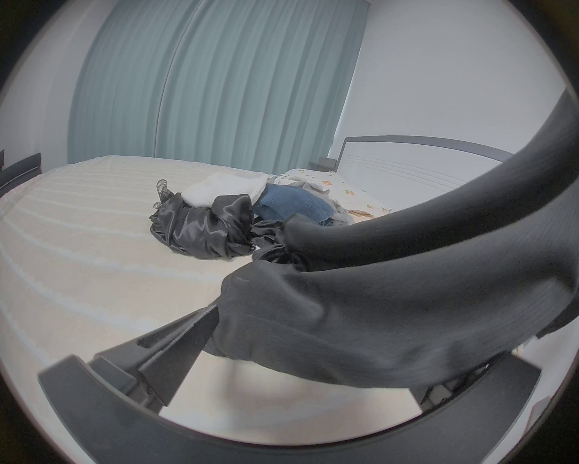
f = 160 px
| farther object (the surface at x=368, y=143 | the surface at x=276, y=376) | The surface at x=368, y=143 |
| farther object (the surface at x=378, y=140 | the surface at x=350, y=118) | The surface at x=350, y=118 |
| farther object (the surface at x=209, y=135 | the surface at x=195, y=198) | The surface at x=209, y=135 |
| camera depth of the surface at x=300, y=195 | 341 mm |
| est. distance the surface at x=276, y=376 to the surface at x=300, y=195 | 314 mm |
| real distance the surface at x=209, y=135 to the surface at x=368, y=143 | 1317 mm |
